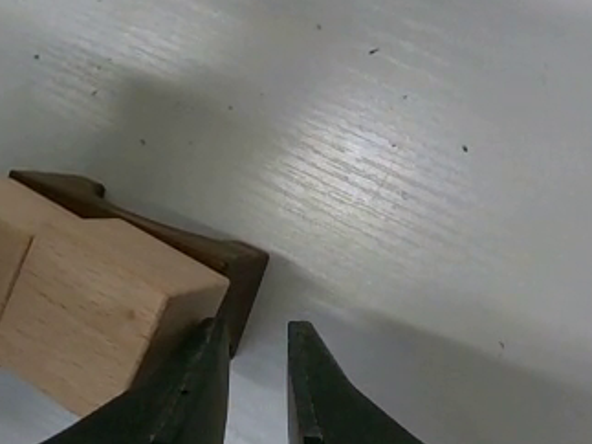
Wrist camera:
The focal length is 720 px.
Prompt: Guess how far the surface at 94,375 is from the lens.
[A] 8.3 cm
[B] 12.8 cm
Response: B

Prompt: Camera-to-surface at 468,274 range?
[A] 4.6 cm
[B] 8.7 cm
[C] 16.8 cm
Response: C

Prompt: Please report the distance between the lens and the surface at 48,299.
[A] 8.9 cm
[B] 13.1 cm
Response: B

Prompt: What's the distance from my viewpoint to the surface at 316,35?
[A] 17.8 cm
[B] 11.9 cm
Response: A

